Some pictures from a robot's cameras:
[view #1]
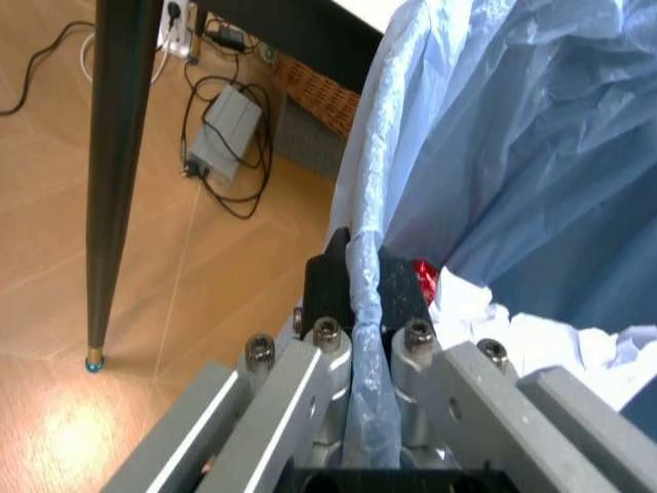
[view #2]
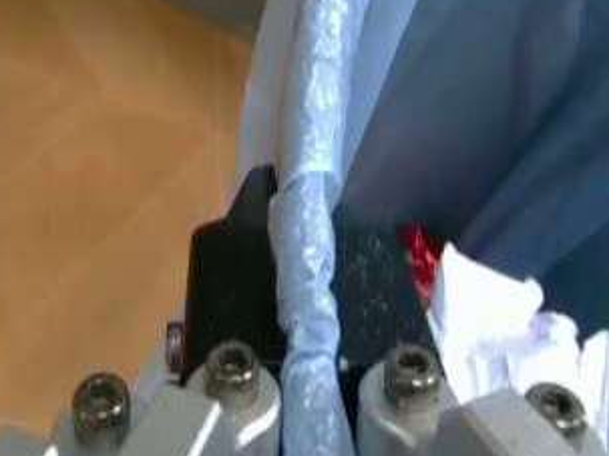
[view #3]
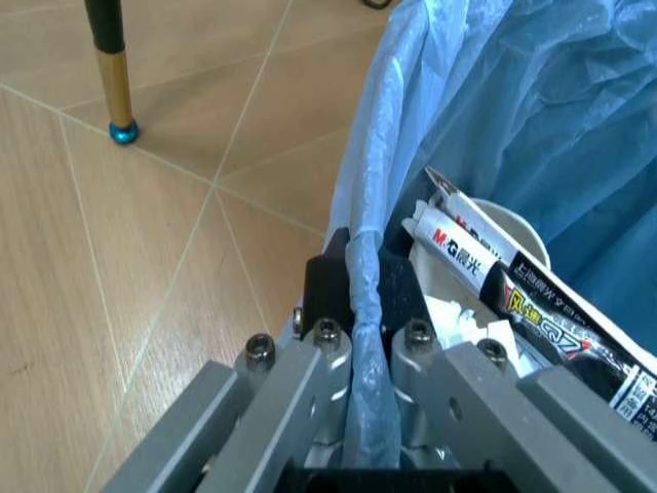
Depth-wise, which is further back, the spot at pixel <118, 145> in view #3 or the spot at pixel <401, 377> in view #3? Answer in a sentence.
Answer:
I'd go with the spot at pixel <118, 145> in view #3.
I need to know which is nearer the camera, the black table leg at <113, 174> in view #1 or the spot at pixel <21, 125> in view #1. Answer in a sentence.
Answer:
That would be the black table leg at <113, 174> in view #1.
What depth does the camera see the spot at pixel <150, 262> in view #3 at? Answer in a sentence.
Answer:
Its depth is about 0.371 m.
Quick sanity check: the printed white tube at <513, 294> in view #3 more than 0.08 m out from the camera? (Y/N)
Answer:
Y.
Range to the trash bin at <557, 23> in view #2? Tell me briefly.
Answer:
Depth: 0.207 m.
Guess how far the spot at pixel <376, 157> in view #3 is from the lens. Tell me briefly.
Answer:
Somewhere near 0.116 m.
